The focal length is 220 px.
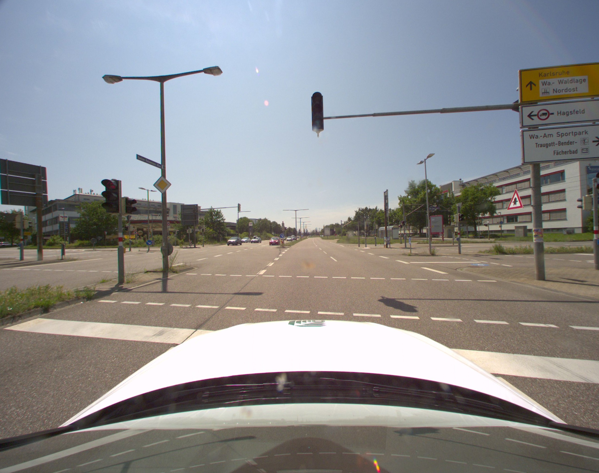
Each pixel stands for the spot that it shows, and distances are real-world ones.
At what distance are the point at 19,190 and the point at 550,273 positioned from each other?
2947 cm

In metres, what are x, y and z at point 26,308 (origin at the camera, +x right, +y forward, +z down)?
(-5.63, 4.55, 1.46)

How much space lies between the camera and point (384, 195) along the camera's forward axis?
26.1 meters

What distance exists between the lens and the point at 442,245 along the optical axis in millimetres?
24957

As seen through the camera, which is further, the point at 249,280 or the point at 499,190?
the point at 499,190

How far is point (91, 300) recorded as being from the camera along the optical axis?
5647 mm

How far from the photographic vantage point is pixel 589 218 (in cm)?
3406

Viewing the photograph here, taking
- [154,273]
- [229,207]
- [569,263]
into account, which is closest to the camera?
[154,273]

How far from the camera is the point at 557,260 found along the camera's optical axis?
1137 centimetres

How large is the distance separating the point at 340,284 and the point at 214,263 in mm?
8954

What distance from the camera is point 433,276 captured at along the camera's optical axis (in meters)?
8.14

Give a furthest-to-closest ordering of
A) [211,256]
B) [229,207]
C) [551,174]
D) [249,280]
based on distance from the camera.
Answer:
[551,174], [229,207], [211,256], [249,280]

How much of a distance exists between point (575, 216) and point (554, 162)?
43.8 m

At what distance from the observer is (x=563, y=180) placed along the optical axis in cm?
3739

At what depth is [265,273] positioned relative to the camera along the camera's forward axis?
9.47 meters

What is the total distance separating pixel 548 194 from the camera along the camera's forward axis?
1562 inches

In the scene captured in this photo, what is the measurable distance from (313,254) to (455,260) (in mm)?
10102

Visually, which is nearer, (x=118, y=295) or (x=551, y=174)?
(x=118, y=295)

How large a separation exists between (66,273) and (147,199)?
18.3 m

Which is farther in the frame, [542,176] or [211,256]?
[542,176]

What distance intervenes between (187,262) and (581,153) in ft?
58.3

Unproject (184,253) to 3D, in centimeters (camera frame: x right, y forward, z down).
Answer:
(-1217, 2284, 179)

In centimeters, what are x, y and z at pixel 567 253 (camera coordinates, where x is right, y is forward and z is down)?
(1659, 1408, 117)
